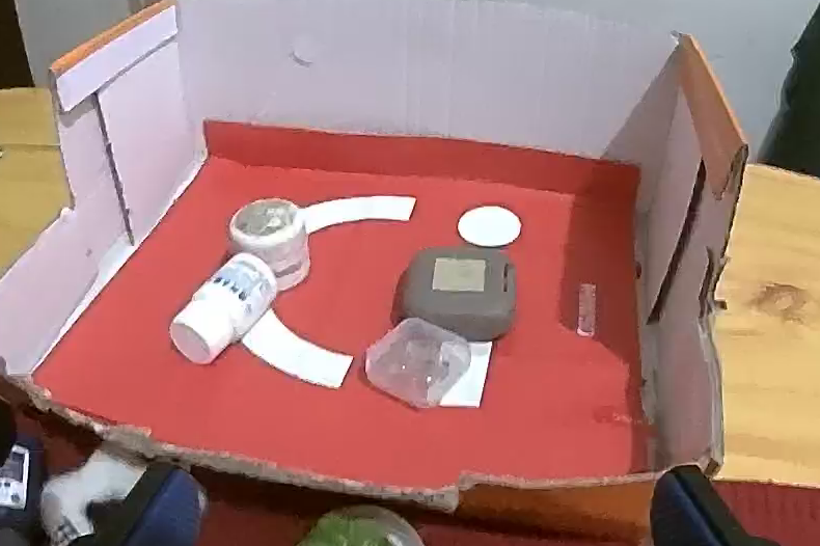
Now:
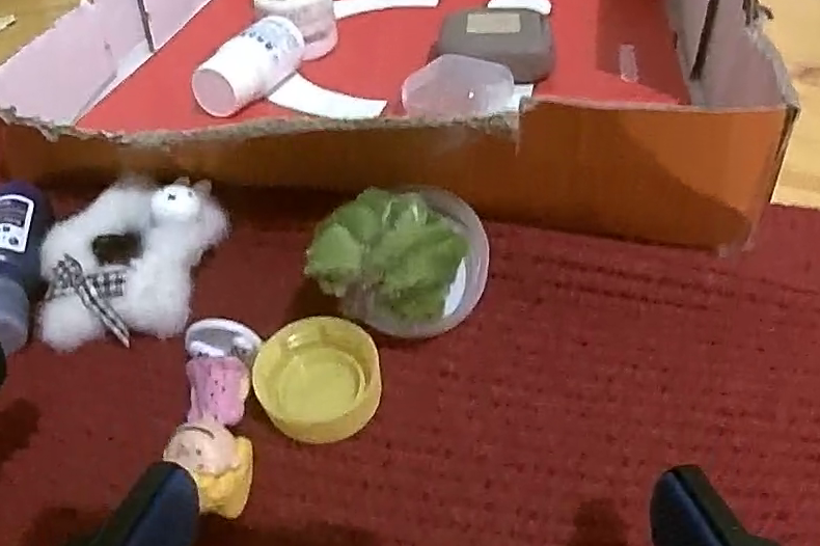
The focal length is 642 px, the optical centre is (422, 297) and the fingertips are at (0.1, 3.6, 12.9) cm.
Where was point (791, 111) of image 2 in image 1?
[710, 464]
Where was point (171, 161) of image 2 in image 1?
[154, 451]
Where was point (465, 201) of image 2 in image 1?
[411, 525]
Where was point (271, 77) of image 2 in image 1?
[244, 324]
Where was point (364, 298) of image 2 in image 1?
out of view
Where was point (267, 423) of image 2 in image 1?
out of view
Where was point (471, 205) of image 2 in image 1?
[417, 524]
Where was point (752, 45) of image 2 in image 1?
[698, 350]
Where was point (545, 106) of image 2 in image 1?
[478, 485]
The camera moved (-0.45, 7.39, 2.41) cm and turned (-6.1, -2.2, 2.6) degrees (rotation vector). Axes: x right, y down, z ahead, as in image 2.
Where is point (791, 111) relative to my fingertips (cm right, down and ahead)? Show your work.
Same point in image 1: (710, 464)
Lens distortion: too large to triangulate
Depth by eye ≈ 14.1 cm
Right of the camera ≈ 9.5 cm
Down from the camera ≈ -4.8 cm
Offset = (right, down, depth) - fingertips = (9.5, -4.8, 14.1) - (0.1, 3.6, 12.9) = (9.4, -8.4, 1.2) cm
Between the fingers? no
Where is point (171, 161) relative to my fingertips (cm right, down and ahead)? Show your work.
Same point in image 1: (154, 451)
Lens distortion: too large to triangulate
Depth by eye ≈ 17.8 cm
Right of the camera ≈ -7.5 cm
Down from the camera ≈ -4.1 cm
Offset = (right, down, depth) - fingertips = (-7.5, -4.1, 17.8) - (0.1, 3.6, 12.9) = (-7.6, -7.7, 4.9) cm
Between the fingers? no
